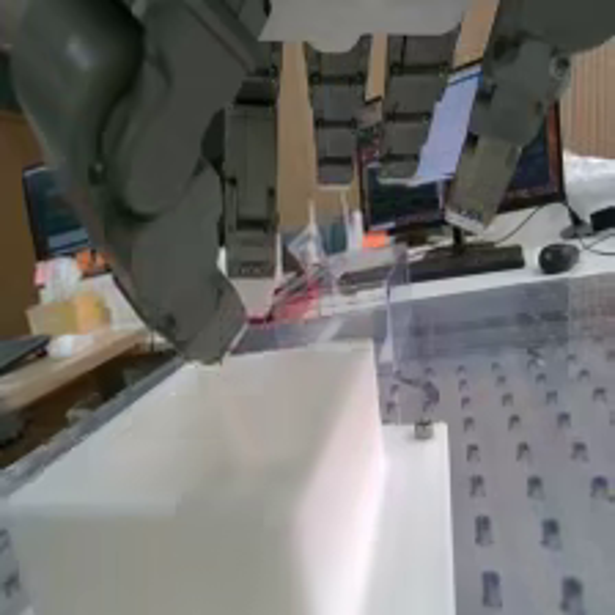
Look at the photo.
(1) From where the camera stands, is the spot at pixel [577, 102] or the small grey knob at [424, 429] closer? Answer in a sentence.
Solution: The small grey knob at [424, 429] is nearer the lens.
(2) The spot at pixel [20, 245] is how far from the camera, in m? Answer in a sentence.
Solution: That's 2.81 m.
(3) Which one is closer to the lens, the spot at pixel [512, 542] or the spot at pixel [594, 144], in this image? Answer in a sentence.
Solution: The spot at pixel [512, 542] is the nearer one.
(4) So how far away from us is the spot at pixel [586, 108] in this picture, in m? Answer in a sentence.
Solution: The depth is 2.08 m.
